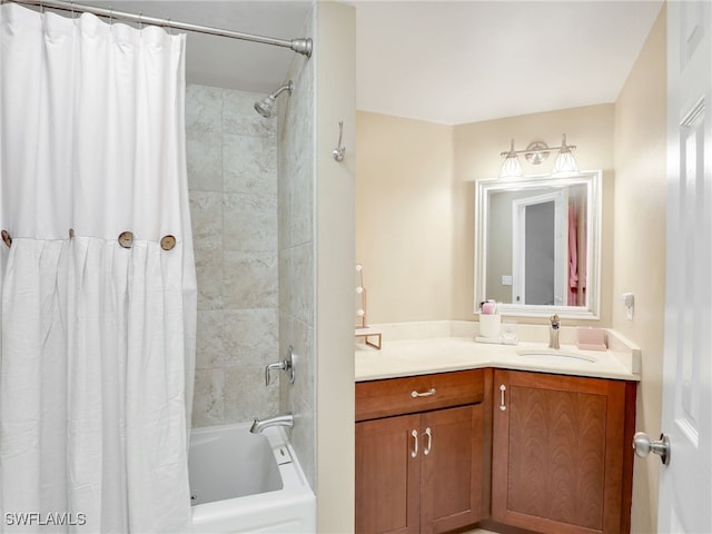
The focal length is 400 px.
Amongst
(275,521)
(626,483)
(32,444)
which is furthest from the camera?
(626,483)

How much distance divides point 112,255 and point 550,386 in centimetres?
195

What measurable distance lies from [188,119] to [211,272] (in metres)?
0.80

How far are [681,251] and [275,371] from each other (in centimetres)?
191

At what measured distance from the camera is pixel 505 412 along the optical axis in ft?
6.66

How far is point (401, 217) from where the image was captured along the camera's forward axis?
260 centimetres

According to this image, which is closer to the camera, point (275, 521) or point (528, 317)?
point (275, 521)

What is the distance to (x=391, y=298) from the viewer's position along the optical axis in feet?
8.45

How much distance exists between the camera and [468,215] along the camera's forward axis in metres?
2.72

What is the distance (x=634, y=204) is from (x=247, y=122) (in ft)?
6.63

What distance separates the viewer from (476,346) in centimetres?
241

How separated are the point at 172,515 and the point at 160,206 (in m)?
1.03

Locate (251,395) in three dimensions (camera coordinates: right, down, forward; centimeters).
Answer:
(-57, 71, 221)

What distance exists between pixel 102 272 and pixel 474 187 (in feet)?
7.26

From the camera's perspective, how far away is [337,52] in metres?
1.46

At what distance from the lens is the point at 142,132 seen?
52.2 inches

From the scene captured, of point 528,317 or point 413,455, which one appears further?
point 528,317

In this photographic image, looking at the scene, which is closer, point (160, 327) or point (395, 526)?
point (160, 327)

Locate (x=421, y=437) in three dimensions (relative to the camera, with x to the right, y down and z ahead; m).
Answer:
(0.31, 0.81, 1.90)

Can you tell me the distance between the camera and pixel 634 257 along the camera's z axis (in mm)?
1931

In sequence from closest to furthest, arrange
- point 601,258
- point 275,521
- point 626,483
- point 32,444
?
point 32,444 → point 275,521 → point 626,483 → point 601,258

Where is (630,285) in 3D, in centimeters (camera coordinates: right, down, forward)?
(136, 9, 199)

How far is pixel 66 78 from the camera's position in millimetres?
1281
